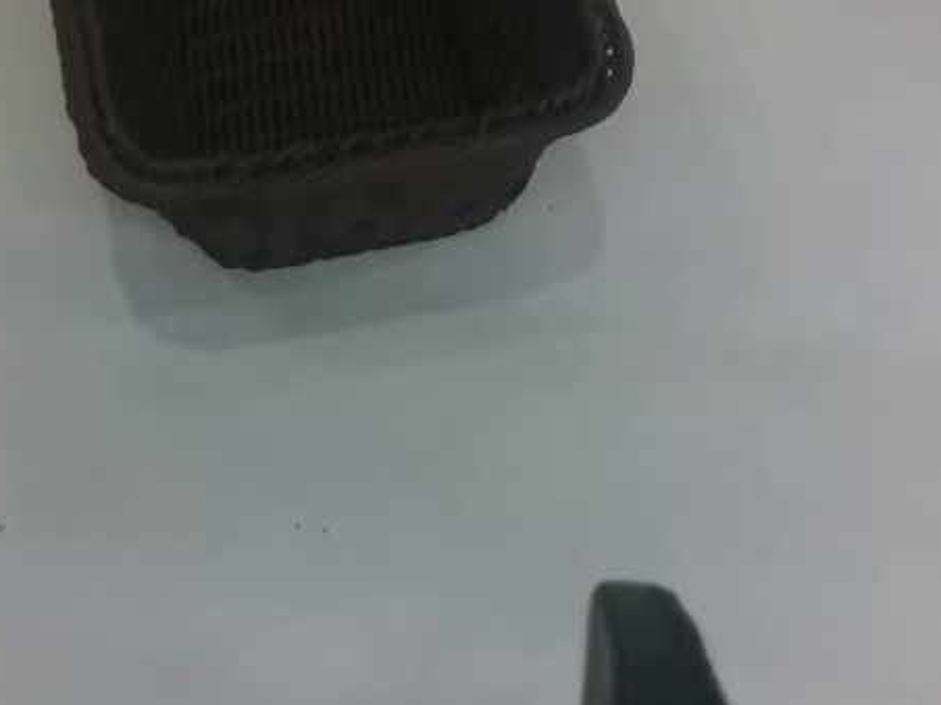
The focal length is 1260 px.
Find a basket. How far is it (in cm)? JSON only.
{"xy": [332, 48], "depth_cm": 56.6}
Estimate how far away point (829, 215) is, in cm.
53.6
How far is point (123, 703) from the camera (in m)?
0.428
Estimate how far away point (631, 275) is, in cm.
51.9
